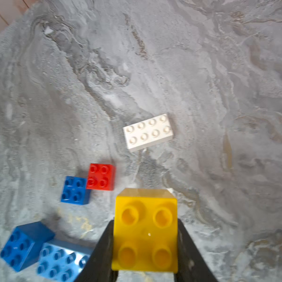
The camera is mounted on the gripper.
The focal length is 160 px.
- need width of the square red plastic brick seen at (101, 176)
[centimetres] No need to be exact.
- 4 cm
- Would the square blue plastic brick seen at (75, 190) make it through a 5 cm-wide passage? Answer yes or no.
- Yes
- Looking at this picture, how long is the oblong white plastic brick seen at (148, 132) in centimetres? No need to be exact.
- 7 cm
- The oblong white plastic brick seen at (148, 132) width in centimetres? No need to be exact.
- 3 cm
